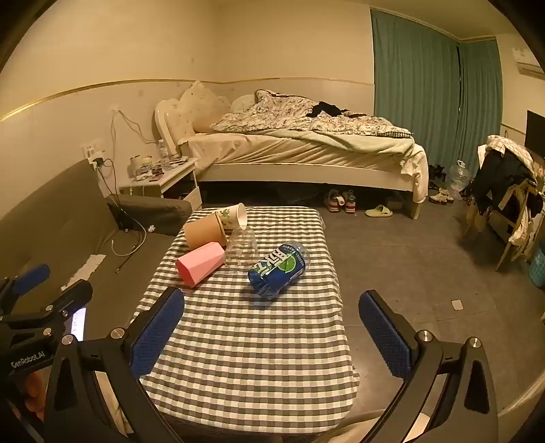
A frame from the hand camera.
Q1. How wide is the blue bottle at column 286, row 263, so I know how far to open the claw? [centimetres] No need to be exact. Write numbers in words.
A1. Six centimetres.

Q2. How long is the blue bottle at column 286, row 263 please? [centimetres] No need to be exact. Write numbers in words.
A2. Twelve centimetres.

Q3. what is distance of the brown paper cup at column 207, row 229 to the camera
[centimetres] No need to be exact. Write numbers in words.
A3. Forty-four centimetres.

Q4. Calculate the distance from the blue bottle at column 286, row 263 to the brown paper cup at column 207, row 229. [centimetres] No need to be exact. Write numbers in words.
A4. Nineteen centimetres.

